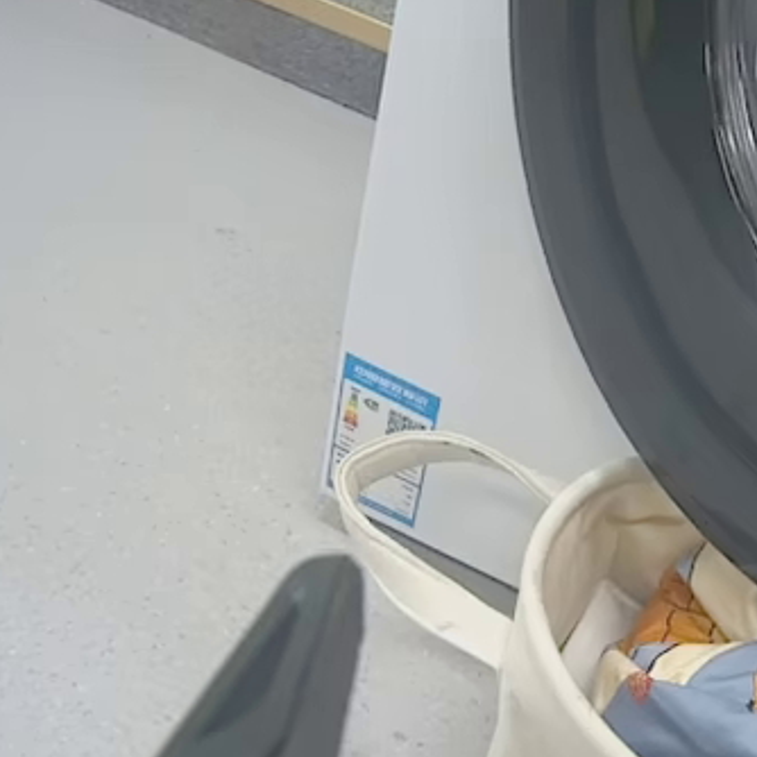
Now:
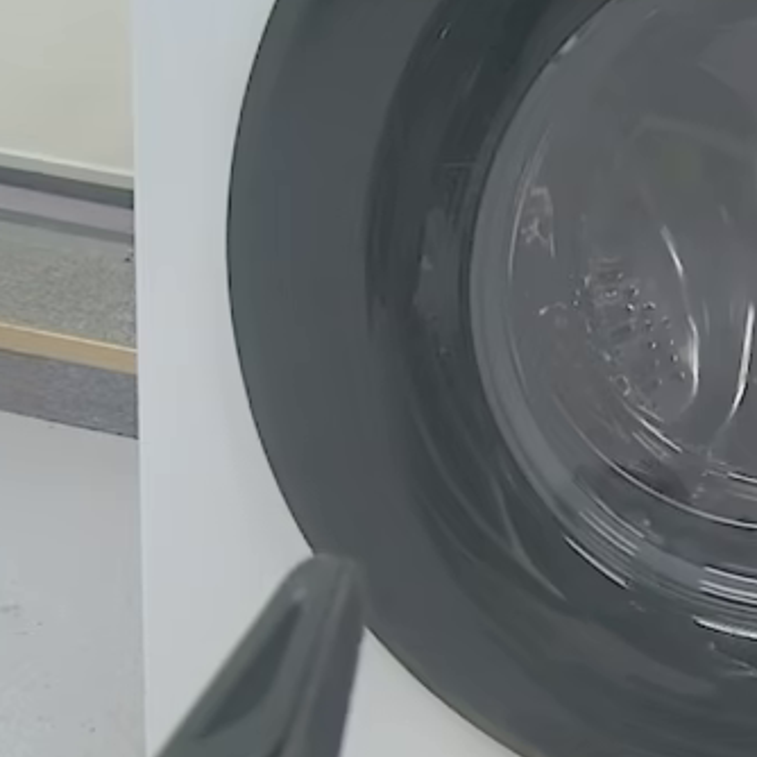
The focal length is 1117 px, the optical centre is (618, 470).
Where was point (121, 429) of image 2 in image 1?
[350, 101]
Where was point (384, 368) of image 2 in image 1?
out of view
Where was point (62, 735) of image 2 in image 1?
[257, 342]
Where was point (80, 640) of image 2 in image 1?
[285, 270]
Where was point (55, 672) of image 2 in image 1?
[259, 290]
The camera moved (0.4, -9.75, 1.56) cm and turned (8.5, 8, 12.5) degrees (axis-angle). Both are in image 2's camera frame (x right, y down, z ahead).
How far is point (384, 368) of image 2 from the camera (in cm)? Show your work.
Match in image 1: out of view, so can't triangulate
Estimated depth: about 47.8 cm
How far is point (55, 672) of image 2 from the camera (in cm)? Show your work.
Match in image 1: (259, 290)
Lens distortion: small
Without the rotation = (259, 290) rotated by (-8.5, -8, -12.5) degrees = (68, 554)
Disparity in y = 554 - 672 = -118 px
Pixels from centre = 554 - 470 = 84 px
Depth = (focal length * move down - pixels from centre * move ahead) / disparity = (1117 * (-9.75) - 84 * 1.56) / (-118) = (-10890.75 - 131.04) / (-118) = -11021.79 / (-118) = 93.4 cm
